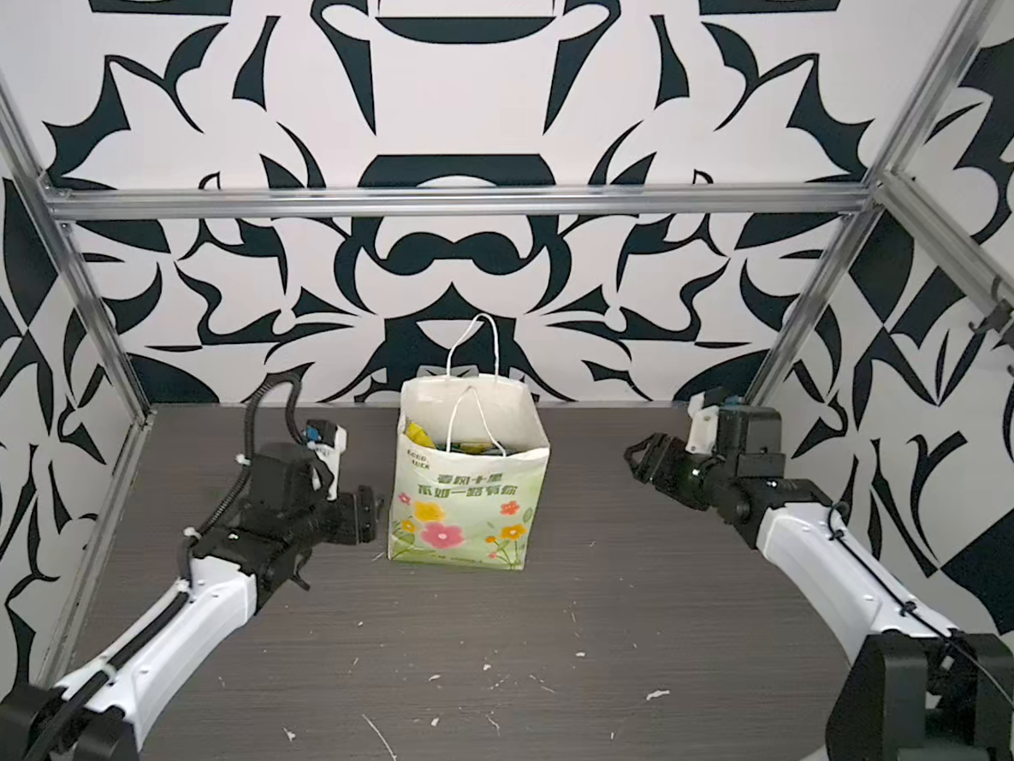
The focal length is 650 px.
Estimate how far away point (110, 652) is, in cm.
47.9
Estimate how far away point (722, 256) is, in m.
1.049
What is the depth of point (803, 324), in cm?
111.0
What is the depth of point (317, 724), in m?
0.867
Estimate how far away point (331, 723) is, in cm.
86.8
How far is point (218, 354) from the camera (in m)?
1.196
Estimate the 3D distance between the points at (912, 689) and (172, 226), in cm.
105.0
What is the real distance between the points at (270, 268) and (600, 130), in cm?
53.7
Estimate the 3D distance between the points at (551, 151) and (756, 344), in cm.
54.4
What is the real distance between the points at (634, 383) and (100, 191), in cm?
96.8
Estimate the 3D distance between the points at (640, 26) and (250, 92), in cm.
50.0
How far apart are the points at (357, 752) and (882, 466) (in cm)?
84.5
